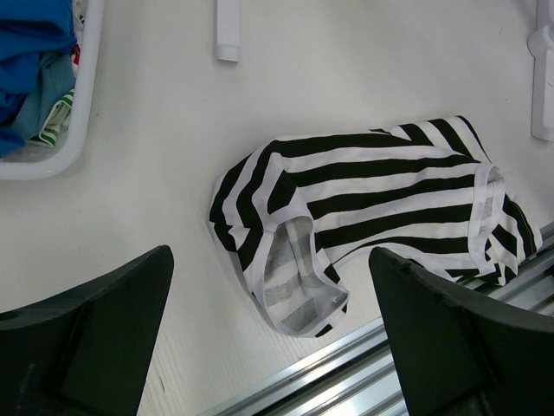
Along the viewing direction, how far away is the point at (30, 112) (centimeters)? about 31.3 centimeters
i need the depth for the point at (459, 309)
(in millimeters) about 80 millimeters
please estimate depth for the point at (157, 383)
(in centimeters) about 32.7 centimeters
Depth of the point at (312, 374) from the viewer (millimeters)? about 358 millimeters
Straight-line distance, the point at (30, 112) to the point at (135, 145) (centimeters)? about 9.9 centimeters
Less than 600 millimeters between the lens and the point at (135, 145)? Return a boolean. true
